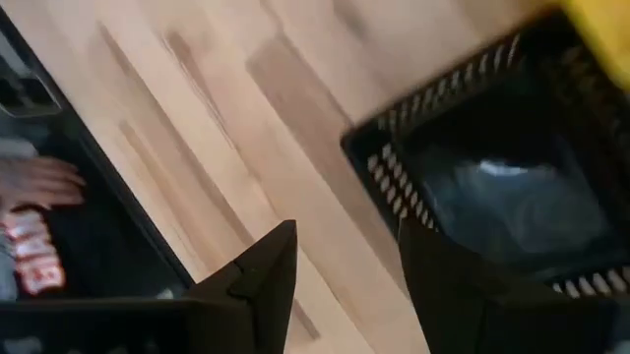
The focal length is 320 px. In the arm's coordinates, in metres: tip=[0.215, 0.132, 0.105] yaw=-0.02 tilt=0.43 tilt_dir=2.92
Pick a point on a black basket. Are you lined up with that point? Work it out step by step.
Black basket: at (535, 82)
Spot straight below the gripper: (408, 161)
Error right in the picture ≈ 0.066 m
Error up in the picture ≈ 0.051 m
Picture right, in the arm's axes = (cos(yaw), sin(yaw)) = (cos(-0.02), sin(-0.02)) = (1.000, -0.020)
Picture up, in the arm's axes = (-sin(yaw), cos(yaw)) = (0.020, 1.000)
Move = error right × picture right + error up × picture up = 0.066 × (1.000, -0.020) + 0.051 × (0.020, 1.000) = (0.067, 0.050) m
Target = tip + move = (0.215, 0.132) + (0.067, 0.050) = (0.282, 0.182) m
Distance to move = √(0.067² + 0.050²) = 0.084 m
Lined up (within 0.02 m)? 0.084 ≥ 0.02, so no
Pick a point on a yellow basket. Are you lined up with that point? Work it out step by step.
Yellow basket: at (600, 16)
Spot straight below the gripper: (408, 161)
Error right in the picture ≈ 0.088 m
Error up in the picture ≈ 0.083 m
Picture right, in the arm's axes = (cos(yaw), sin(yaw)) = (cos(-0.02), sin(-0.02)) = (1.000, -0.020)
Picture up, in the arm's axes = (-sin(yaw), cos(yaw)) = (0.020, 1.000)
Move = error right × picture right + error up × picture up = 0.088 × (1.000, -0.020) + 0.083 × (0.020, 1.000) = (0.090, 0.081) m
Target = tip + move = (0.215, 0.132) + (0.090, 0.081) = (0.305, 0.213) m
Distance to move = √(0.090² + 0.081²) = 0.121 m
Lined up (within 0.02 m)? 0.121 ≥ 0.02, so no
